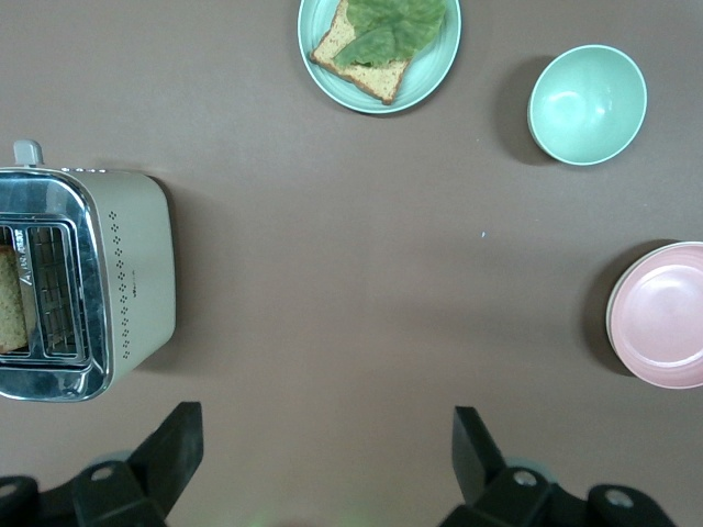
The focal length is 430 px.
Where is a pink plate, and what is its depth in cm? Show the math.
Location: (655, 306)
Opposite edges: (654, 250), (654, 384)
Size in pixels = 384 - 250 = 134 px
Real size ≈ 18.5 cm
Distance from the camera = focal length · real size / size in pixels = 430 · 18.5 / 134 = 59.4 cm
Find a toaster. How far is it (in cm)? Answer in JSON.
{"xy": [86, 231], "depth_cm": 42.3}
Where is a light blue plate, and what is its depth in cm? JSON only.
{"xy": [428, 70], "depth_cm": 52.9}
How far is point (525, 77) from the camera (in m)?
0.537
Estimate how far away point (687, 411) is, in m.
0.618
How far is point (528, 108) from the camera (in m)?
0.504
